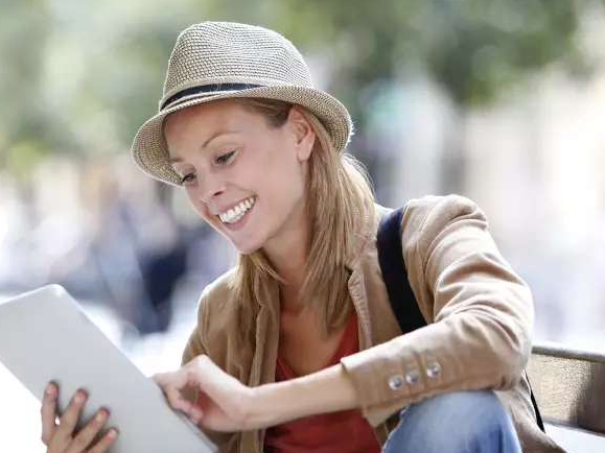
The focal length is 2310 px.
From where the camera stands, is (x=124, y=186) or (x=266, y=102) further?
(x=124, y=186)

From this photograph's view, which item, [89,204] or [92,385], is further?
[89,204]

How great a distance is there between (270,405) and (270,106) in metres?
1.12

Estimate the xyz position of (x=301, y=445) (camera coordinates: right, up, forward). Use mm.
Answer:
(-2, -486, 5120)

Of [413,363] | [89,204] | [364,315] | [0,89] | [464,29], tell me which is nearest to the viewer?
[413,363]

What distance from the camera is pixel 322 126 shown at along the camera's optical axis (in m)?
5.25

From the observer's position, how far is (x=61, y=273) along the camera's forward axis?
3479 cm

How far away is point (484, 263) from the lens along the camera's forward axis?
439 centimetres

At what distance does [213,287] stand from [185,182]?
468 mm

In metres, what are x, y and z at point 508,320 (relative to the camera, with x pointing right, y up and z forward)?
(0.36, -0.17, 4.06)

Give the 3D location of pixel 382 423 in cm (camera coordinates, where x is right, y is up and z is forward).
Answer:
(16, -38, 449)

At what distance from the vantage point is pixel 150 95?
109 ft

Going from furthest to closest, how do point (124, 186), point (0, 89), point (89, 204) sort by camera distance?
point (0, 89) > point (89, 204) > point (124, 186)

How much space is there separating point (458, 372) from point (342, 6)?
1946 centimetres

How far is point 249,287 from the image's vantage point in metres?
5.40

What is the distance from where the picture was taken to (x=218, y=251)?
3860 cm

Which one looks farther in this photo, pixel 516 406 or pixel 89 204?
pixel 89 204

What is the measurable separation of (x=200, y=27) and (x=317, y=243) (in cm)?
55

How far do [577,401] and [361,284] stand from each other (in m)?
0.54

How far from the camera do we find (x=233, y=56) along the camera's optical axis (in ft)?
16.1

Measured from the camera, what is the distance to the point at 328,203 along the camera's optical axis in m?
5.14

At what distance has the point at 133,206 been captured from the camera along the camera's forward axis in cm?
2796

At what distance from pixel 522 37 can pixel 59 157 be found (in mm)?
31721
